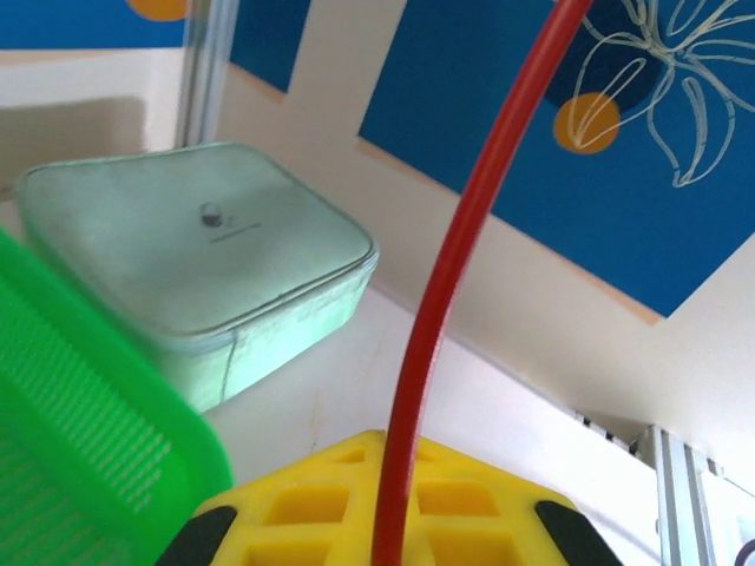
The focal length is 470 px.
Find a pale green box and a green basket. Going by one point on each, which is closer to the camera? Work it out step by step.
Pale green box: pixel (227, 265), depth ≈ 36.9 cm
Green basket: pixel (109, 462), depth ≈ 29.2 cm
Compare the depths: 29.2 < 36.9
Closer to the camera: green basket
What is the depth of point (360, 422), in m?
0.410
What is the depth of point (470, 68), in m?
0.489
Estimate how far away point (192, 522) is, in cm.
6.1
